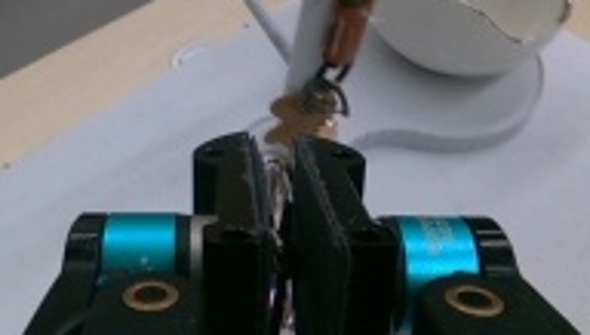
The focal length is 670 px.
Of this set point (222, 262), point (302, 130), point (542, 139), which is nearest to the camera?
point (222, 262)

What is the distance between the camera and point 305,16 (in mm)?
311

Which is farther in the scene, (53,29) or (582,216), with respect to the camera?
(53,29)

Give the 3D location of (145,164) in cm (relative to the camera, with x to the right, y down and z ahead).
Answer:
(-9.0, -0.2, 39.3)

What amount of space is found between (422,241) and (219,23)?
1.459 ft

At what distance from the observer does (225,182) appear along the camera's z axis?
0.095 metres

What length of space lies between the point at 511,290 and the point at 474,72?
1.227 feet

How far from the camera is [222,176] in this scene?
0.097 metres

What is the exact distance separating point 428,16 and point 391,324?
34.5cm

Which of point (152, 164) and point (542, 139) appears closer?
point (152, 164)

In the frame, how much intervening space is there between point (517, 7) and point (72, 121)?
1.010 ft

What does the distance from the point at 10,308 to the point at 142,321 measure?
0.295 m

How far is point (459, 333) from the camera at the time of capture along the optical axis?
0.225ft

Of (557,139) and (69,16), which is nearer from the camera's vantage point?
(557,139)

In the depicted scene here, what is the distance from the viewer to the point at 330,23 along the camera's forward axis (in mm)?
306

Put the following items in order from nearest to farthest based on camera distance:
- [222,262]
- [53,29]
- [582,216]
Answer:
[222,262] → [582,216] → [53,29]

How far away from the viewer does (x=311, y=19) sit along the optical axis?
1.014ft

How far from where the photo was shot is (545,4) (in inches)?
17.90

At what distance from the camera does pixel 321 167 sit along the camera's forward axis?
9.9cm

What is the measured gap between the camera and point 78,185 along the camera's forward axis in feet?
1.232

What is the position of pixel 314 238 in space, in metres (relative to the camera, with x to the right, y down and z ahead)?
(0.002, 0.009, 0.091)

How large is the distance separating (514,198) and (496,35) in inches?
3.94

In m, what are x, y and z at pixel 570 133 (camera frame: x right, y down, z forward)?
(0.181, -0.023, 0.472)
